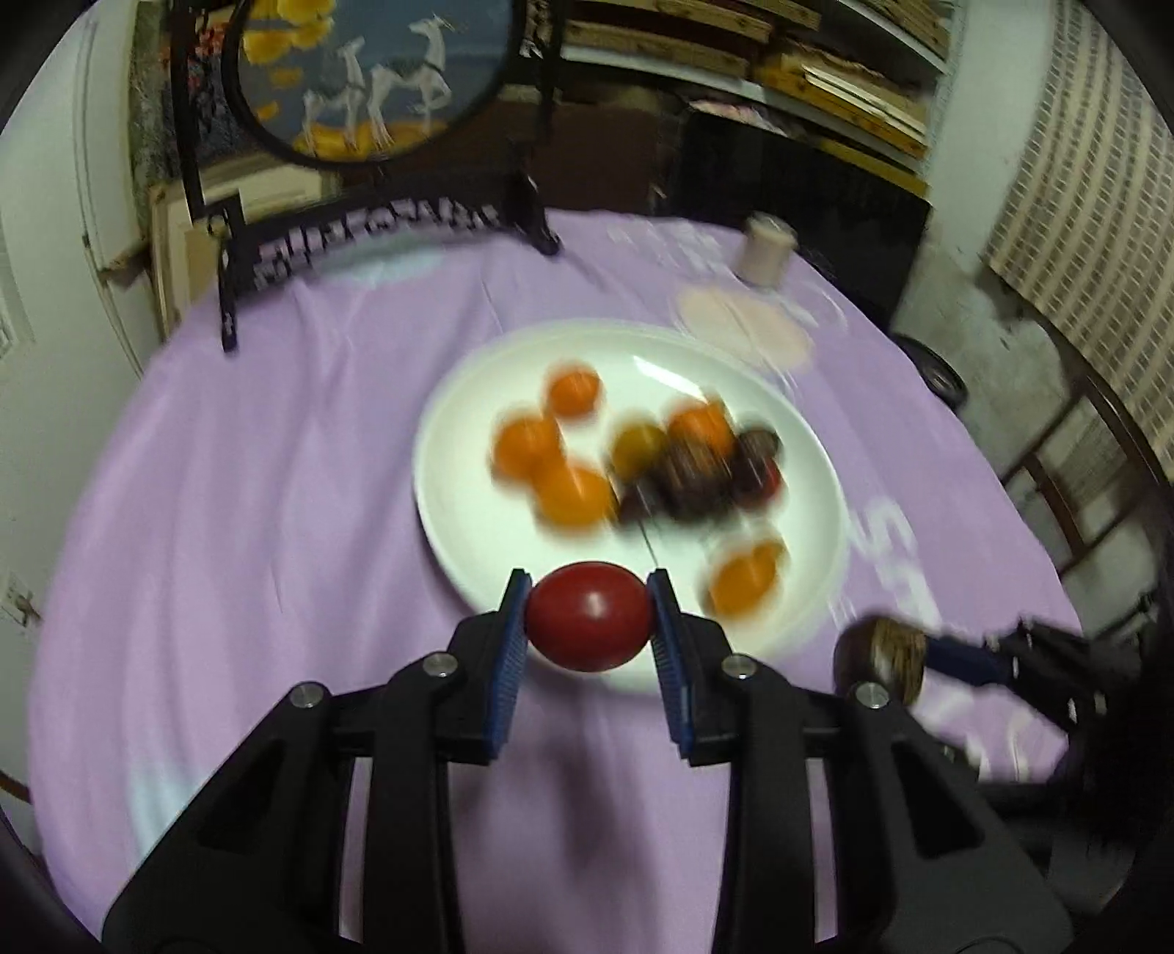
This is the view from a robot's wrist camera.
Prompt: Sorting the image centre and the purple cloth at x=246, y=548 by x ascending, which comes first, the object or the centre?
Response: the object

Prompt: Suppose the purple cloth at x=246, y=548 gets nudged to the right in the picture; would it end up more centred?
Response: yes

